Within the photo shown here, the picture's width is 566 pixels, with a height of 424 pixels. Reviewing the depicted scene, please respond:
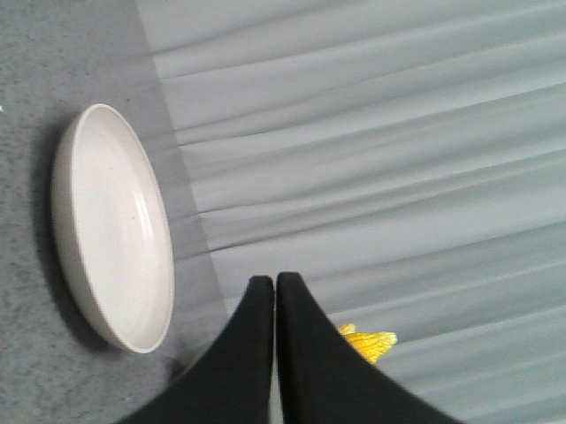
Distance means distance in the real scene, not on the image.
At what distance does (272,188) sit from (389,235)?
0.825ft

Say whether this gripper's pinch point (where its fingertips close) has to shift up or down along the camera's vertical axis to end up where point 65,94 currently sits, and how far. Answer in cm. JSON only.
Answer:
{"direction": "up", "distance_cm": 11.2}

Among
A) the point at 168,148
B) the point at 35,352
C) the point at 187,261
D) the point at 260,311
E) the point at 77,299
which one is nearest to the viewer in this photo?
the point at 260,311

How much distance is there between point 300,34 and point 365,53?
11.6 centimetres

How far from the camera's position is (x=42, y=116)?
0.310m

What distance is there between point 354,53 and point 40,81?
0.540 m

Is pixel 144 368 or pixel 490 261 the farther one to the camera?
pixel 490 261

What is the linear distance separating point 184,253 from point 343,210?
34.9cm

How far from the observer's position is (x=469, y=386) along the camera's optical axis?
83.4cm

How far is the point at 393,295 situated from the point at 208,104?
0.542 metres

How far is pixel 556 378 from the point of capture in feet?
2.719

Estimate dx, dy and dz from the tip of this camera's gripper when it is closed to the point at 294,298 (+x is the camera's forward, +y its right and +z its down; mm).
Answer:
(-21, 5, -6)

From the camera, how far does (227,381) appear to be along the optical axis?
6.9 cm

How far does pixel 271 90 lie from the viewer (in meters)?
0.755

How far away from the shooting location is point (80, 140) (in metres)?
0.337

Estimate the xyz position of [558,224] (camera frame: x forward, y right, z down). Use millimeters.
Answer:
(868, 565, 60)

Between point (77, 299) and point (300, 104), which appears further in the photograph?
point (300, 104)

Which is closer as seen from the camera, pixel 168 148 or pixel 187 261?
pixel 187 261

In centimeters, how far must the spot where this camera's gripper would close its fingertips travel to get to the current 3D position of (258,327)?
3.4

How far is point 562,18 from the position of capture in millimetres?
758

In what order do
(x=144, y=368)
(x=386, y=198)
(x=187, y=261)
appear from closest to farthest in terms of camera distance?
(x=144, y=368) < (x=187, y=261) < (x=386, y=198)

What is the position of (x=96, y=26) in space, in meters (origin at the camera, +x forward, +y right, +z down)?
(0.490, -0.196, -0.188)

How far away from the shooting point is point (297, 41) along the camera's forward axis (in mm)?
733

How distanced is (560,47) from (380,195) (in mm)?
404

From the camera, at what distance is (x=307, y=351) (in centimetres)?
7.9

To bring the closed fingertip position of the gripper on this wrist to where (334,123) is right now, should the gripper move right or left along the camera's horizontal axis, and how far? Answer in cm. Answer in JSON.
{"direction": "right", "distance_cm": 10.9}

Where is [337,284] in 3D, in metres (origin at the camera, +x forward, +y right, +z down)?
(0.913, 0.136, 0.190)
